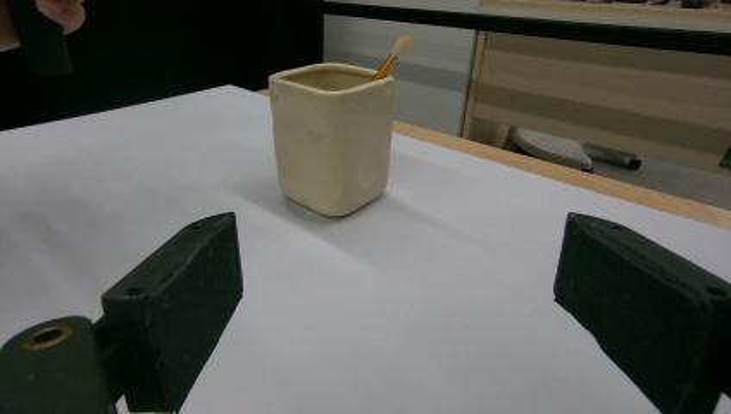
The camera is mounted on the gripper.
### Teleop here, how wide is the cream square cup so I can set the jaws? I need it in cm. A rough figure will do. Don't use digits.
nine centimetres

